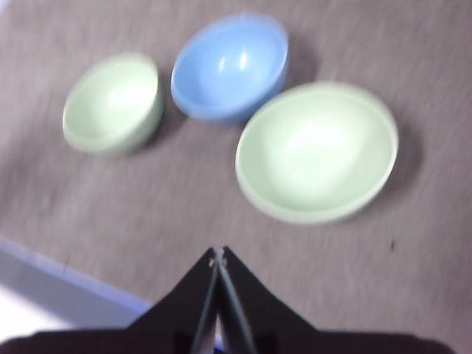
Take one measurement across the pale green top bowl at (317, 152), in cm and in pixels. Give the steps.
Actual size ≈ 13.6 cm
Edge pixels: (240, 140), (392, 165)
Size in pixels = √((392 − 240)² + (165 − 140)²) = 154 px
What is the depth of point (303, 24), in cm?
47.0
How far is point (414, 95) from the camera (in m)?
0.371
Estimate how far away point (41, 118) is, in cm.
58.6
